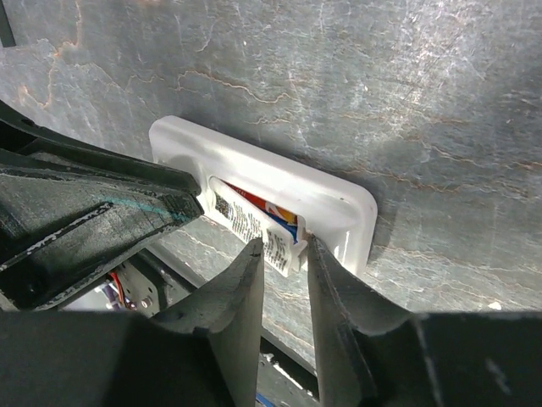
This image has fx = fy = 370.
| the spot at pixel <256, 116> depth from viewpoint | 16.9 centimetres |
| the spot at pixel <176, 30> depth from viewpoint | 17.8 centimetres |
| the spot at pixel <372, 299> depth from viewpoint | 8.4 centimetres |
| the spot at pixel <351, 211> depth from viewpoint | 13.8 centimetres |
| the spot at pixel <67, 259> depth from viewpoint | 15.5 centimetres |
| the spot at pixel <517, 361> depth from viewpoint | 3.0 centimetres |
